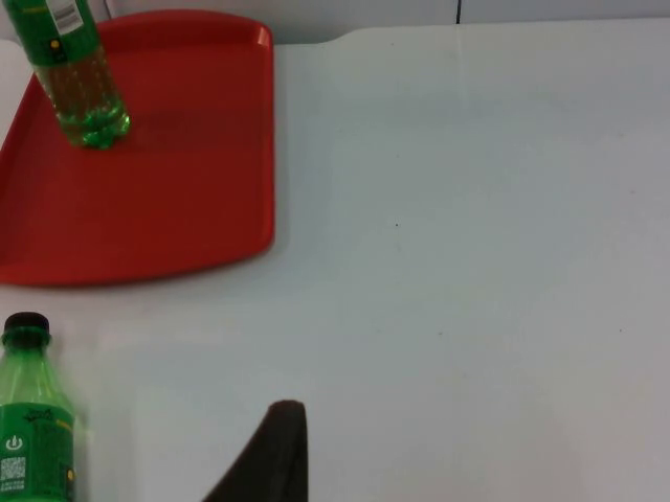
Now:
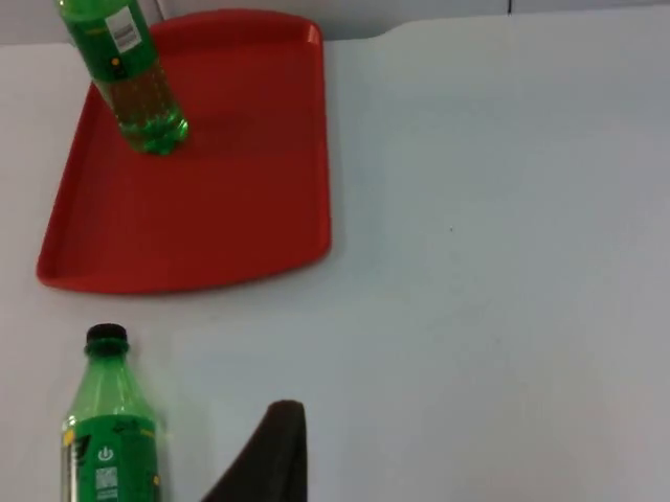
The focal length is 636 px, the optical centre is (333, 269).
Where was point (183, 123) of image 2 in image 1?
[125, 118]
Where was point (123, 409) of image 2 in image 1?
[39, 399]
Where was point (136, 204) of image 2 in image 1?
[71, 196]
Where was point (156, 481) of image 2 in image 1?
[70, 476]
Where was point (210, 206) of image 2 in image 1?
[150, 199]
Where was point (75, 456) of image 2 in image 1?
out of view
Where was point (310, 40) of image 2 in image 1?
[260, 42]
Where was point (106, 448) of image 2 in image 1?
[15, 437]
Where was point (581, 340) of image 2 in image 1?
[524, 334]
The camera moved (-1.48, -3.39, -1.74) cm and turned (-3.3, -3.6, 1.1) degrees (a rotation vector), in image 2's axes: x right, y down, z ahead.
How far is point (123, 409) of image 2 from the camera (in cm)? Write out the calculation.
Match in image 1: (39, 399)
Lens distortion: small
With the camera's turn undone = (39, 399) rotated by (3.3, 3.6, -1.1) degrees = (91, 363)
Disparity in y = 363 − 409 = -46 px
Pixels from centre = 363 − 269 = 94 px
Depth = (focal length × move down − pixels from centre × move ahead) / disparity = (636 × (-3.39) − 94 × (-1.74)) / (-46) = (-2156.04 − (-163.56)) / (-46) = -1992.48 / (-46) = 43.3 cm
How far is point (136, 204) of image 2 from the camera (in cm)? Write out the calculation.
Match in image 1: (71, 196)
Lens distortion: small
With the camera's turn undone = (71, 196) rotated by (3.3, 3.6, -1.1) degrees = (113, 165)
Disparity in y = 165 − 204 = -39 px
Pixels from centre = 165 − 269 = -104 px
Depth = (focal length × move down − pixels from centre × move ahead) / disparity = (636 × (-3.39) − (-104) × (-1.74)) / (-39) = (-2156.04 − 180.96) / (-39) = -2337 / (-39) = 59.9 cm
